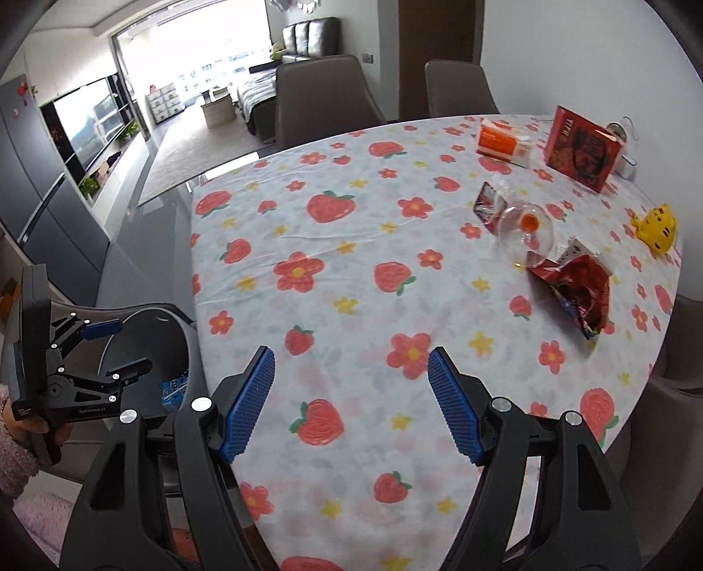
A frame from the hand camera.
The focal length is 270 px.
What's farther from the viewpoint: the small red packet at 488,206 or the orange tissue pack at 503,143?
=> The orange tissue pack.
What's farther from the viewpoint: the crumpled red wrapper at 579,294 or the spot at pixel 379,182?
=> The spot at pixel 379,182.
What's farther from the viewpoint: the spot at pixel 281,323 or the strawberry-and-flower cloth at 351,245?
=> The strawberry-and-flower cloth at 351,245.
What's farther from the viewpoint: the spot at pixel 284,116 or the spot at pixel 407,329?
=> The spot at pixel 284,116.
What's farther from the viewpoint: the spot at pixel 370,490 or the spot at pixel 292,342?
=> The spot at pixel 292,342.
The spot at pixel 364,355: more than 0.4 m from the lens or not? (Y/N)
=> N.
